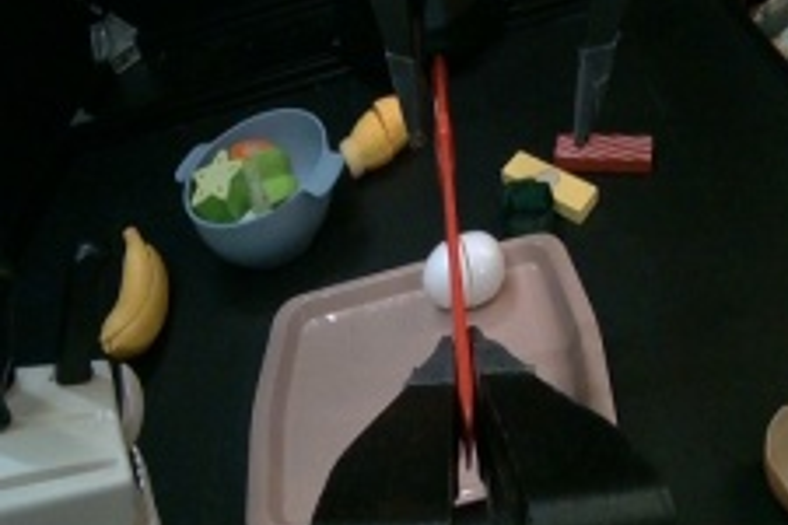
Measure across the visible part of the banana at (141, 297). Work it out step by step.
Real size ≈ 3.4 cm
Edge pixels: (121, 292), (165, 303)
Size in pixels = √((165 − 121)² + (303 − 292)²) = 45 px
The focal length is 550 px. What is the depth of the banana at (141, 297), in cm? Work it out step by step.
Distance from the camera = focal length × real size / size in pixels = 550 × 3.4 / 45 = 41.6 cm
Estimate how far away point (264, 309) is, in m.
0.443
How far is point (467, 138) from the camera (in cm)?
52.5
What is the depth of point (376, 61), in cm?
62.3
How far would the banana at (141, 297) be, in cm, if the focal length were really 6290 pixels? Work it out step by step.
Distance from the camera = focal length × real size / size in pixels = 6290 × 3.4 / 45 = 475.2 cm
